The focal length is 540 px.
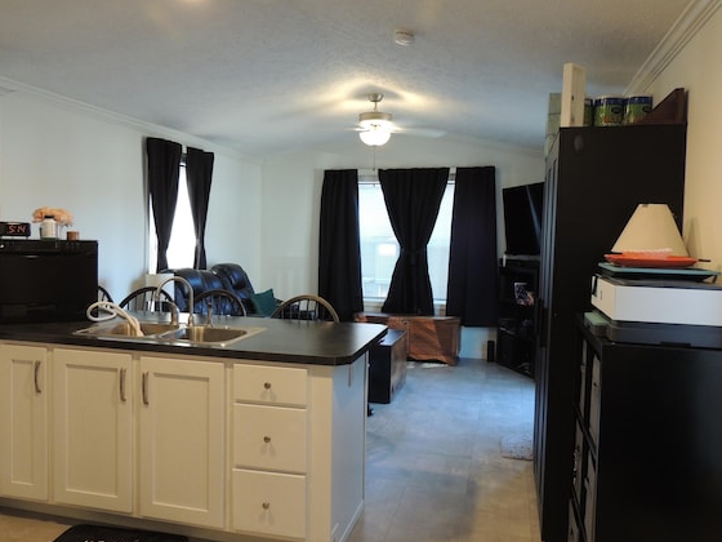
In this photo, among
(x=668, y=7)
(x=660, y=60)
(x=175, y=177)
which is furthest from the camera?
(x=175, y=177)

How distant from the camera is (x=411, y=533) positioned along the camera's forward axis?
2.59 metres

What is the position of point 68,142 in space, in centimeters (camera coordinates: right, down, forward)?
(-213, -94, 392)

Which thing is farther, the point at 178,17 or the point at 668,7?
the point at 178,17

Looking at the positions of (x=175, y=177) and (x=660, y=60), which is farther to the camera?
(x=175, y=177)

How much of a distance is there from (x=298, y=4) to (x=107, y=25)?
100cm

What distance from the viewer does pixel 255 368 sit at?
7.46ft

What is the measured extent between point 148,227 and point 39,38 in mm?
2147

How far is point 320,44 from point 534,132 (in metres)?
2.64

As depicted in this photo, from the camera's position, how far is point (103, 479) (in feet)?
8.22

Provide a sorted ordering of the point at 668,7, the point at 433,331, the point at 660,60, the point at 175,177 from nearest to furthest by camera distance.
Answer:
the point at 668,7 → the point at 660,60 → the point at 175,177 → the point at 433,331

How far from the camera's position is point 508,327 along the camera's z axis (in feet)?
19.5

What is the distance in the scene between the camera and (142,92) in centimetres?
386

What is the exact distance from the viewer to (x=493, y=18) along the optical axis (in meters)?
2.57

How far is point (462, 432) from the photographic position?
3924 millimetres

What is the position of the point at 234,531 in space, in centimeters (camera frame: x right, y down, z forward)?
(-55, 111, 236)

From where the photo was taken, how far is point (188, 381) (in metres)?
2.37

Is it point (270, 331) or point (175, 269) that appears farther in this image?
point (175, 269)

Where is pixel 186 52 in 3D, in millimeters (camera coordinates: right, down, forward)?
(-1061, -1327, 3250)

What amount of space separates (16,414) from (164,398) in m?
0.81

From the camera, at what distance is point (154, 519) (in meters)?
2.47

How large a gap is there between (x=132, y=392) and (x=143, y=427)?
0.16 meters

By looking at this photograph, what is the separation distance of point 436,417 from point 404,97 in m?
2.61
